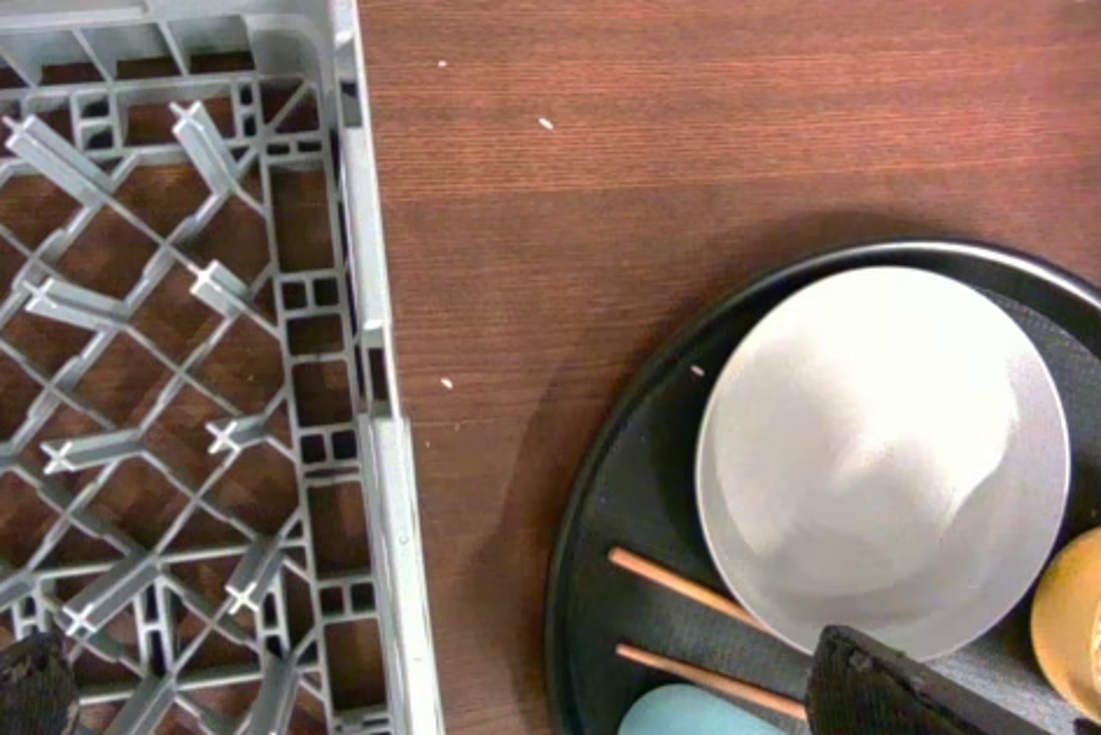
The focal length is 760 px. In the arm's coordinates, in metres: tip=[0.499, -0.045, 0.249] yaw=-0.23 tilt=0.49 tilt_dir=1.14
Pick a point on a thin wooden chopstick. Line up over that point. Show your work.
Thin wooden chopstick: pixel (649, 659)
Where the gripper would land: (395, 516)
Offset right in the image ≈ 0.124 m
Offset up in the image ≈ -0.081 m
Image right, in the arm's axes = (cos(yaw), sin(yaw)) = (cos(-0.23), sin(-0.23)) = (0.974, -0.228)
Image up, in the arm's axes = (-sin(yaw), cos(yaw)) = (0.228, 0.974)
Move = offset right × image right + offset up × image up = 0.124 × (0.974, -0.228) + (-0.081) × (0.228, 0.974) = (0.102, -0.107) m
New position = tip + move = (0.499, -0.045) + (0.102, -0.107) = (0.601, -0.152) m
Length of the move = √(0.102² + (-0.107)²) = 0.148 m
Lined up before moving (within 0.02 m)? 0.148 ≥ 0.02, so no
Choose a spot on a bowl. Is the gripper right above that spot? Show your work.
Bowl: pixel (882, 446)
Where the gripper would land: (395, 516)
Offset right in the image ≈ 0.241 m
Offset up in the image ≈ 0.020 m
Image right, in the arm's axes = (cos(yaw), sin(yaw)) = (cos(-0.23), sin(-0.23)) = (0.974, -0.228)
Image up, in the arm's axes = (-sin(yaw), cos(yaw)) = (0.228, 0.974)
Move = offset right × image right + offset up × image up = 0.241 × (0.974, -0.228) + 0.020 × (0.228, 0.974) = (0.239, -0.035) m
New position = tip + move = (0.499, -0.045) + (0.239, -0.035) = (0.738, -0.080) m
Length of the move = √(0.239² + (-0.035)²) = 0.242 m
Lined up (within 0.02 m)? 0.242 ≥ 0.02, so no
